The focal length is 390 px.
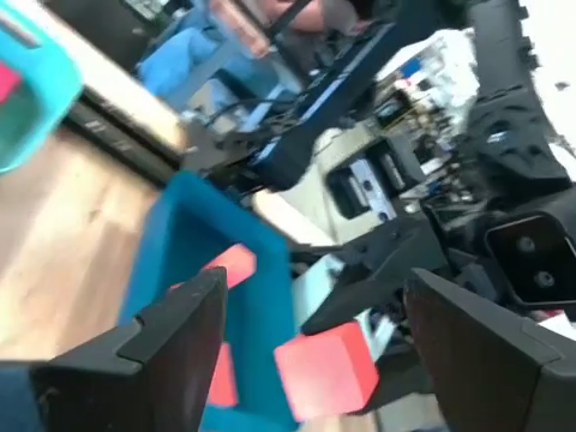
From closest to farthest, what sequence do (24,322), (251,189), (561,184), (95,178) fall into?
(561,184) → (24,322) → (95,178) → (251,189)

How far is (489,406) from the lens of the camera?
0.070 m

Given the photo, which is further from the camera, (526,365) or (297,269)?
(297,269)

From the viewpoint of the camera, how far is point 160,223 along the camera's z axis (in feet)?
1.322

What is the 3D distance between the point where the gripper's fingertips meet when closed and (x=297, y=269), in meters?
0.520

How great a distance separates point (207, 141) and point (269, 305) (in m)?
0.271

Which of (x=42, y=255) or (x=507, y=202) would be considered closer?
(x=507, y=202)

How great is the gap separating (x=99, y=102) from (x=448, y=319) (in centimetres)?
50.4

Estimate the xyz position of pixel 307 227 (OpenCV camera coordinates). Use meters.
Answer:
(0.038, 0.022, 0.747)

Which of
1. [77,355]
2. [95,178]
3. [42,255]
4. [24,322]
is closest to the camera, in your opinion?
[77,355]

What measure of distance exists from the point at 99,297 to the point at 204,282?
12.24 inches

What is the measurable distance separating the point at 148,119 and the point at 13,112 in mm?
197

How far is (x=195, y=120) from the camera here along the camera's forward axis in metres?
0.634

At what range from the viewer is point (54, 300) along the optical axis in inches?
12.71

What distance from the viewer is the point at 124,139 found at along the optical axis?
19.14 inches

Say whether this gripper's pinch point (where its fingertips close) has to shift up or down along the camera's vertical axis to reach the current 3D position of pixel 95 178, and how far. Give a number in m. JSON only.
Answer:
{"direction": "up", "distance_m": 0.062}

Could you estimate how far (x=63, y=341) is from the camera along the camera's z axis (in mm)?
310

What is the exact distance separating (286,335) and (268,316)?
44 mm

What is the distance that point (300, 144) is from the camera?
19.32 inches

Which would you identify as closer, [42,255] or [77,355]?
[77,355]

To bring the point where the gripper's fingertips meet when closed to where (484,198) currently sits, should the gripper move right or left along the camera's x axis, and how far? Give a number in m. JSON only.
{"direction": "right", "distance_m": 0.112}

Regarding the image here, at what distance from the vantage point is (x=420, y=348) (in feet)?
0.316

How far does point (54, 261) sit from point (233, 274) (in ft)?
0.601

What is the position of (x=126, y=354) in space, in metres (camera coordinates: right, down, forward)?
(-0.025, 0.022, 0.060)

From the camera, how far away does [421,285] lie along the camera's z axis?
0.096 m

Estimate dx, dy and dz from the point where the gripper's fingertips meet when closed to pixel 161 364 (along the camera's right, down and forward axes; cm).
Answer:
(-3.1, 0.4, -4.7)

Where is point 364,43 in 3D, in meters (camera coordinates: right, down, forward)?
(0.091, -0.206, 0.465)
